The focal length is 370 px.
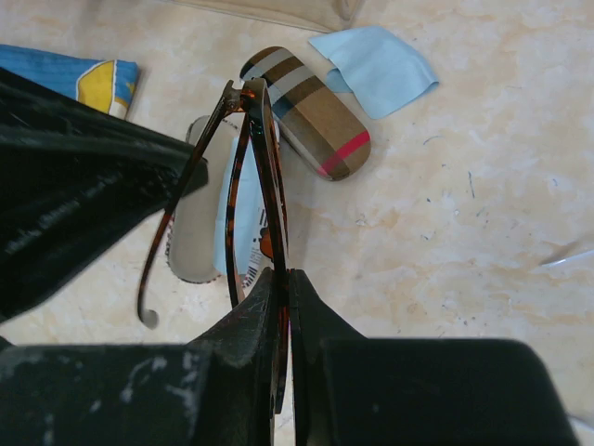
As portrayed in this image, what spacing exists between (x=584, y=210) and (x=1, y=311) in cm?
37.7

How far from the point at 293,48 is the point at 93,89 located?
23.8cm

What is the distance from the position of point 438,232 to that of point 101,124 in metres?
0.283

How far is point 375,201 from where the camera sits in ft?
1.110

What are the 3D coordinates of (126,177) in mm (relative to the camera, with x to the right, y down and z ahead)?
(-54, -16, 115)

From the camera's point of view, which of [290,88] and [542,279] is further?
[290,88]

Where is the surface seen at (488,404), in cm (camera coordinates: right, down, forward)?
(1.6, 1.5, 3.1)

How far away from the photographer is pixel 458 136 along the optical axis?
33.2 cm

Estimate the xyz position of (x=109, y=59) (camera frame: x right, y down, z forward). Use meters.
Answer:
(-0.236, -0.209, 0.451)

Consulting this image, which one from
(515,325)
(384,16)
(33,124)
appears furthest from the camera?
(384,16)

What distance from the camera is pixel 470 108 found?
33.4 centimetres

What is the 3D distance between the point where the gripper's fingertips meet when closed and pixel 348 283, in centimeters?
19.0

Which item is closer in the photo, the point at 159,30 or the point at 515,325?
the point at 515,325

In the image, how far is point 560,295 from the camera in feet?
0.946

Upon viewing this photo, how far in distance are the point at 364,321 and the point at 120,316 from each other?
251 mm

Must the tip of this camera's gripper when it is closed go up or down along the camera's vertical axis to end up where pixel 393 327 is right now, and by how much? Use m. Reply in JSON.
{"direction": "down", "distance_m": 0.067}

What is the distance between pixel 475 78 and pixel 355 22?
13.7cm

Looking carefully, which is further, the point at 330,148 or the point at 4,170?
the point at 330,148

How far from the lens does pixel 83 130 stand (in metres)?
0.099

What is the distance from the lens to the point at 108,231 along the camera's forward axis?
12.1 centimetres

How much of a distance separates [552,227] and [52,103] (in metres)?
0.346

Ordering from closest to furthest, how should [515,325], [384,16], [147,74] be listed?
1. [515,325]
2. [384,16]
3. [147,74]

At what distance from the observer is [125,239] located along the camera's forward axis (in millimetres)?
394

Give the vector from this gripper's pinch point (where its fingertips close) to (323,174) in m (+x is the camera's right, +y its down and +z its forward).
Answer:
(0.027, -0.066, 0.178)

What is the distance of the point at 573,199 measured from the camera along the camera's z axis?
0.300 m

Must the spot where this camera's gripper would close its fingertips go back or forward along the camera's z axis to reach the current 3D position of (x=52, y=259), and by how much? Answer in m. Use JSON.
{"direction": "back", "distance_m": 0.038}

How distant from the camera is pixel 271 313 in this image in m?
0.099
